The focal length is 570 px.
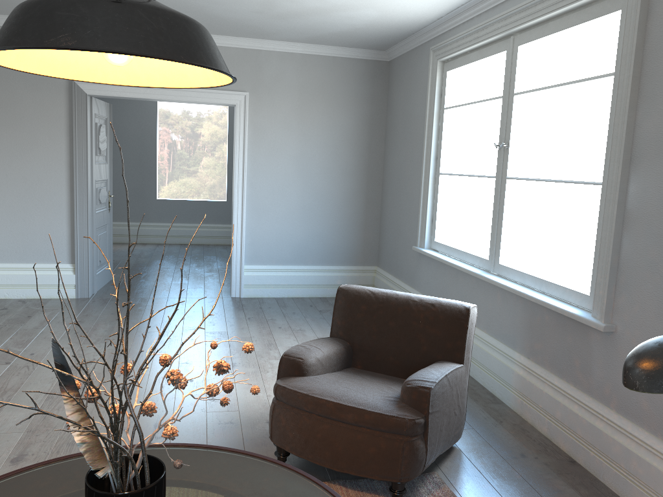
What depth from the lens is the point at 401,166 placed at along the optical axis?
590 cm

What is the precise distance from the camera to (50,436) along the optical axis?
9.95ft

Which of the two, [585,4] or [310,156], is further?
[310,156]

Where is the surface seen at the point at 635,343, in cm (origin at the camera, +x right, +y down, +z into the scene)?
(143, 47, 269)

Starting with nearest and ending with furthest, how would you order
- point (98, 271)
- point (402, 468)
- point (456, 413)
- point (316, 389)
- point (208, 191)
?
point (402, 468), point (316, 389), point (456, 413), point (98, 271), point (208, 191)

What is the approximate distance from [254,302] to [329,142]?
6.33 ft

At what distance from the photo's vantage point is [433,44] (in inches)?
202

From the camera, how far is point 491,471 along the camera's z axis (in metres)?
2.89

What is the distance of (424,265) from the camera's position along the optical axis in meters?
5.25

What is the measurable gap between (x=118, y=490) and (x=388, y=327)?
6.56 feet

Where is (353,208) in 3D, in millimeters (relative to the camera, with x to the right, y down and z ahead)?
(245, -407, 6479)

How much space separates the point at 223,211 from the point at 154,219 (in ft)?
3.85

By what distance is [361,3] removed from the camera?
445 cm

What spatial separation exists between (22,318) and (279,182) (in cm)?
280

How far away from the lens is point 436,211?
5091 mm

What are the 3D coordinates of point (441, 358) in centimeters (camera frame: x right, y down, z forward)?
(57, 59, 301)

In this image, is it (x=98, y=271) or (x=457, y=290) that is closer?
(x=457, y=290)

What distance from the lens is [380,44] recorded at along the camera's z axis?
589 centimetres

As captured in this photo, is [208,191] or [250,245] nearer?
[250,245]

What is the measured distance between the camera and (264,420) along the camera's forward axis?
132 inches

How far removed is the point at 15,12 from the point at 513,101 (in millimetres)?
3378

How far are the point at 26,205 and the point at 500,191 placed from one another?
457 centimetres

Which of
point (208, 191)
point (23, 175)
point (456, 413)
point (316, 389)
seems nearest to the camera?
point (316, 389)
